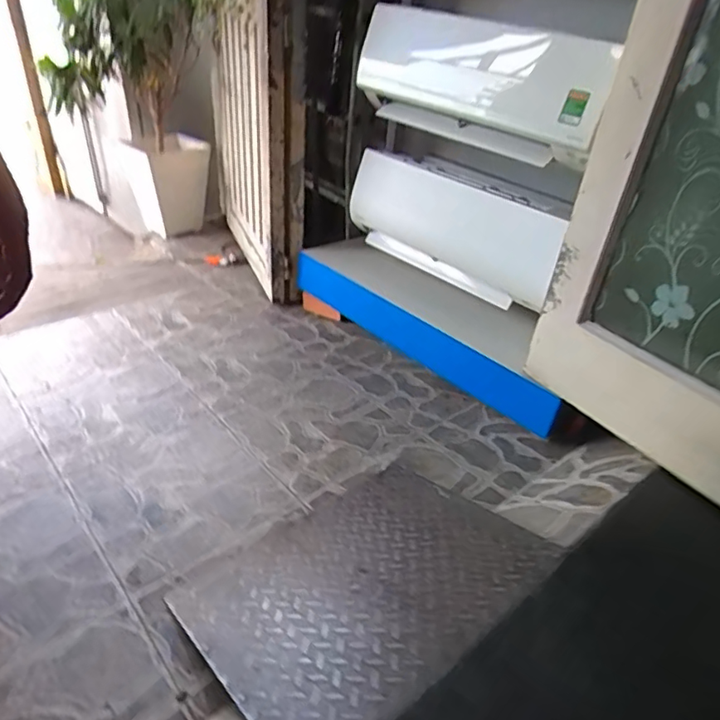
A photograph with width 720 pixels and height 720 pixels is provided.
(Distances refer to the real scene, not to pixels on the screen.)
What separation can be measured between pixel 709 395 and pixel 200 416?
3.964 feet

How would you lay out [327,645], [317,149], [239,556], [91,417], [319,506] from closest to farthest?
[327,645] < [239,556] < [319,506] < [91,417] < [317,149]

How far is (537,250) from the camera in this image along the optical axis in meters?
1.442

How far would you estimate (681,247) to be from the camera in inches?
43.75

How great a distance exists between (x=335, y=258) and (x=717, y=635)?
1.764m

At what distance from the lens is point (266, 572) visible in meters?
1.075

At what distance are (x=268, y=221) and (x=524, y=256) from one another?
2.998ft

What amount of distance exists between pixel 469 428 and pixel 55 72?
2.304 m

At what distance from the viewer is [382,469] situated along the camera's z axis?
1366 millimetres

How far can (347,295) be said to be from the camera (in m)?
1.855

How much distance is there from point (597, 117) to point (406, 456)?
0.947m

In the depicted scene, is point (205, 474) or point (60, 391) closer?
point (205, 474)

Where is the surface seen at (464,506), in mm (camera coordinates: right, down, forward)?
(229, 319, 1209)

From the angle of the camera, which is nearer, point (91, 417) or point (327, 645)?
point (327, 645)

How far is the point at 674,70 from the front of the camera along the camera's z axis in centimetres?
131.2

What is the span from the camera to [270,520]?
1203 millimetres

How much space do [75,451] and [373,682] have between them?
0.937 meters

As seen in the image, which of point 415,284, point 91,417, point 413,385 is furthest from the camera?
point 415,284

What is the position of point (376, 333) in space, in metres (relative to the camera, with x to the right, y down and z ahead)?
(0.052, -0.084, 1.782)

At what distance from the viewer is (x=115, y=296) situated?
7.287 ft

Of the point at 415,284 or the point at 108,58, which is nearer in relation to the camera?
the point at 415,284

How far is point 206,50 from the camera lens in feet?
8.201

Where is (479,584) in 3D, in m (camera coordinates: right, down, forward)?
(0.212, 0.398, 0.984)
